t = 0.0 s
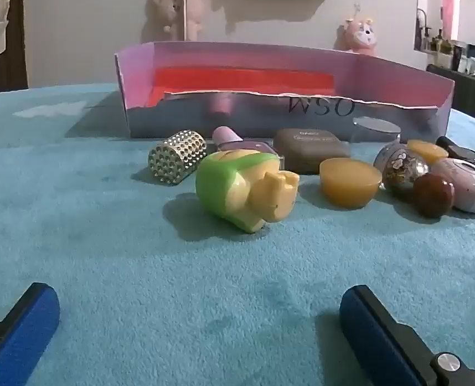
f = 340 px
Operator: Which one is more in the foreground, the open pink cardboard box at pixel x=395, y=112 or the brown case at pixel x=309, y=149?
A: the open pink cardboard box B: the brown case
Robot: B: the brown case
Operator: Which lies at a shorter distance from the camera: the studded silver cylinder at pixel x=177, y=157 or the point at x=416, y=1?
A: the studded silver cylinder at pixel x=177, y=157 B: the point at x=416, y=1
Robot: A: the studded silver cylinder at pixel x=177, y=157
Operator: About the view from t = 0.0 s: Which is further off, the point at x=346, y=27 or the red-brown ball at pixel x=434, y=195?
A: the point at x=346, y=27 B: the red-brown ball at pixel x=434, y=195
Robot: A: the point at x=346, y=27
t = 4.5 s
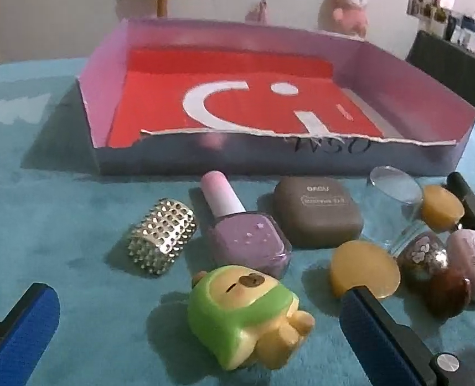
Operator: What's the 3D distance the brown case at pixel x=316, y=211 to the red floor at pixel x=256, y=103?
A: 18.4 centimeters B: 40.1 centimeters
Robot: A: 18.4 centimeters
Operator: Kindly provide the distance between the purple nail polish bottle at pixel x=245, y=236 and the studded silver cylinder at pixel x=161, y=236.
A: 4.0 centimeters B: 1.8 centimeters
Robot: A: 4.0 centimeters
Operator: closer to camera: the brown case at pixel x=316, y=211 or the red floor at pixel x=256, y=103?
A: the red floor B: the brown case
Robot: B: the brown case
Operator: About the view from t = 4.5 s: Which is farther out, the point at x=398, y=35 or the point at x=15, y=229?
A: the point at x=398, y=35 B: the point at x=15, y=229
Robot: A: the point at x=398, y=35
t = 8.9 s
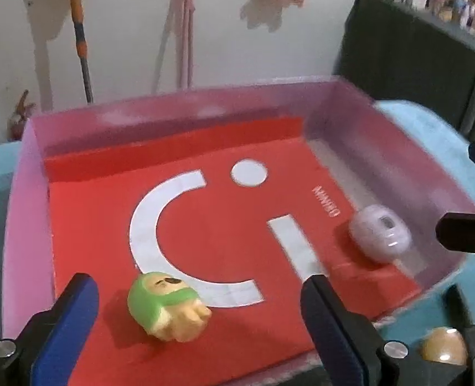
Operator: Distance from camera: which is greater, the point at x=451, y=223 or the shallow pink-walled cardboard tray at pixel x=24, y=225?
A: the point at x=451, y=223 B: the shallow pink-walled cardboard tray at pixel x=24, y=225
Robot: B: the shallow pink-walled cardboard tray at pixel x=24, y=225
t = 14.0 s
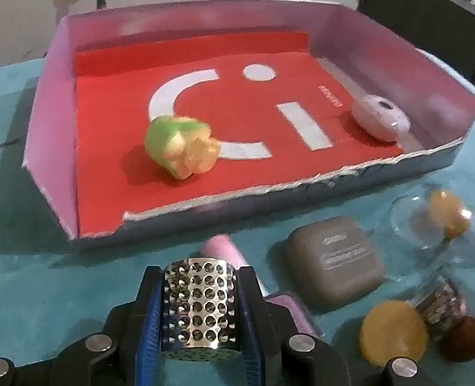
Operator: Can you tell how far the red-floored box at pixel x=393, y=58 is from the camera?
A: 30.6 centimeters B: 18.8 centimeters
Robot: A: 30.6 centimeters
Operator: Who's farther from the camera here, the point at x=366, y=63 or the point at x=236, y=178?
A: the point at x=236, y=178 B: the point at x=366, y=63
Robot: B: the point at x=366, y=63
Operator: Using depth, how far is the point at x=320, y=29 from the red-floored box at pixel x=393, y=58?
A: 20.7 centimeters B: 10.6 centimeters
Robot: B: 10.6 centimeters
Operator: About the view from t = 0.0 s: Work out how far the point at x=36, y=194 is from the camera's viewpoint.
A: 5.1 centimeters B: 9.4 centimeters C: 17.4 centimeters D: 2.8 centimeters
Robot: C: 17.4 centimeters
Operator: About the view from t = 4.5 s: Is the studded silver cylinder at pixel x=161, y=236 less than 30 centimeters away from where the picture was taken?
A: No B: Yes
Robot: B: Yes
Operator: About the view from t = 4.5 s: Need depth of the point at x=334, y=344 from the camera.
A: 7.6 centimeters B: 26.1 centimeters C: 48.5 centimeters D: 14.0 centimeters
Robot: D: 14.0 centimeters
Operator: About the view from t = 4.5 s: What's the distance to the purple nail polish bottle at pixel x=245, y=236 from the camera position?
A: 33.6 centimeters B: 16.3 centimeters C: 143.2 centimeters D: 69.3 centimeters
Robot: B: 16.3 centimeters
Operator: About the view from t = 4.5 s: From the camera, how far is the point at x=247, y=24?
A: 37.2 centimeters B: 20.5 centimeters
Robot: A: 37.2 centimeters
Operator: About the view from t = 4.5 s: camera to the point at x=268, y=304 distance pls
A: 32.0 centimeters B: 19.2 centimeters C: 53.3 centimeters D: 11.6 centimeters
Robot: D: 11.6 centimeters
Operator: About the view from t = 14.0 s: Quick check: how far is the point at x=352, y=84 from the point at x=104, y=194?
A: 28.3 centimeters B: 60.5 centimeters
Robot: A: 28.3 centimeters
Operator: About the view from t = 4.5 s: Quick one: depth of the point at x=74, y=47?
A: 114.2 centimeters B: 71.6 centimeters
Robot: A: 114.2 centimeters
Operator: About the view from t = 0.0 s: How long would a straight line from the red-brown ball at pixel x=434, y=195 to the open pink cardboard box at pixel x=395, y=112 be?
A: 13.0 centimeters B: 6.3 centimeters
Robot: A: 13.0 centimeters
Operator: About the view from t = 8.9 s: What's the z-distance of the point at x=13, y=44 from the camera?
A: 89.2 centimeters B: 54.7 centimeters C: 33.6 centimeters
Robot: A: 89.2 centimeters
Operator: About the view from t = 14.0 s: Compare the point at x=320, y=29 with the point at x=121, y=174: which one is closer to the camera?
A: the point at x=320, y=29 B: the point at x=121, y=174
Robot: B: the point at x=121, y=174
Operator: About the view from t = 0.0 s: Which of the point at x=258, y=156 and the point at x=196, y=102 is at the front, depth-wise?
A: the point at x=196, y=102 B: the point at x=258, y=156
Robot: B: the point at x=258, y=156
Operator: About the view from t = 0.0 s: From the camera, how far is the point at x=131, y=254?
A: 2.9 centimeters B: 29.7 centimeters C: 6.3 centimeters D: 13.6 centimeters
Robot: D: 13.6 centimeters
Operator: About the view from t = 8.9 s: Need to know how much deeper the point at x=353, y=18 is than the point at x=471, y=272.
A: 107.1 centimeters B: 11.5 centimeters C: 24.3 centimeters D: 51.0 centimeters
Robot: A: 107.1 centimeters
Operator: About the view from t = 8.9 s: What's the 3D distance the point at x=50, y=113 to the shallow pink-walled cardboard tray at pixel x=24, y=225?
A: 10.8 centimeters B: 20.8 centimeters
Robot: A: 10.8 centimeters
